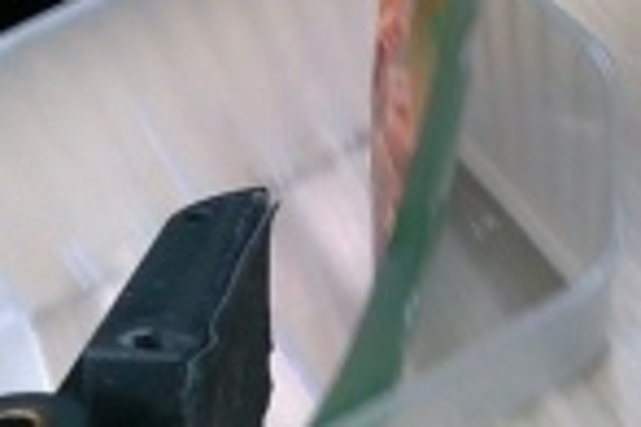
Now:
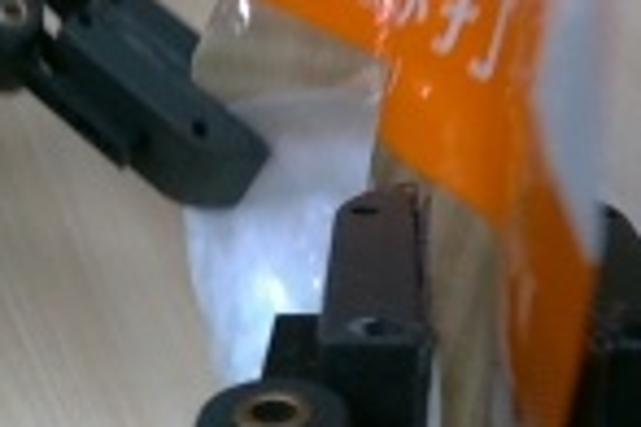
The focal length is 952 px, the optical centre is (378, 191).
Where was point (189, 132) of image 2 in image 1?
moved
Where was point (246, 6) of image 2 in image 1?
moved
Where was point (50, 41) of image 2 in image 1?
moved
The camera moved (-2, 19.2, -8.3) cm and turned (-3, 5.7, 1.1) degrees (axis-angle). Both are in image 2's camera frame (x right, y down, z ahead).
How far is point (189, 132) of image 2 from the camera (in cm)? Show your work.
Same point in image 1: it moved, so can't triangulate
Depth ≈ 16.2 cm
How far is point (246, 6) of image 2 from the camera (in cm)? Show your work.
Same point in image 1: it moved, so can't triangulate
Depth ≈ 14.9 cm
